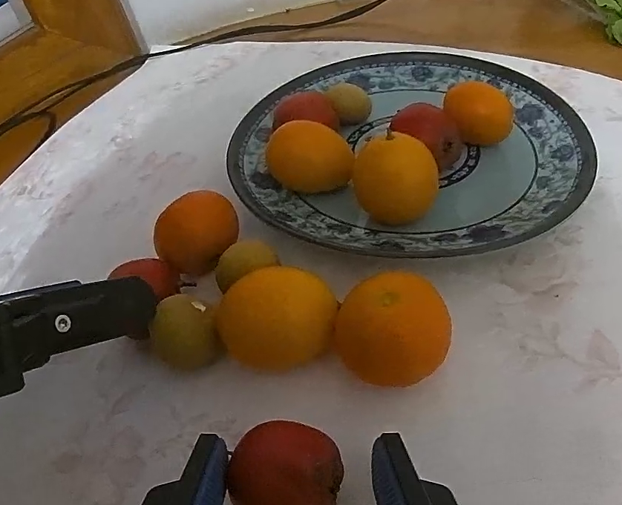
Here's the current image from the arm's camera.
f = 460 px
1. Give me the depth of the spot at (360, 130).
9.3 inches.
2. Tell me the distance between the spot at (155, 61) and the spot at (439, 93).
11.9 inches.
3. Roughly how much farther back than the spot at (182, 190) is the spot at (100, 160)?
2.0 inches.
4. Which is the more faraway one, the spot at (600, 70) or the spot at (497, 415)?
The spot at (600, 70).
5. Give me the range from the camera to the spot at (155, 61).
16.5 inches.
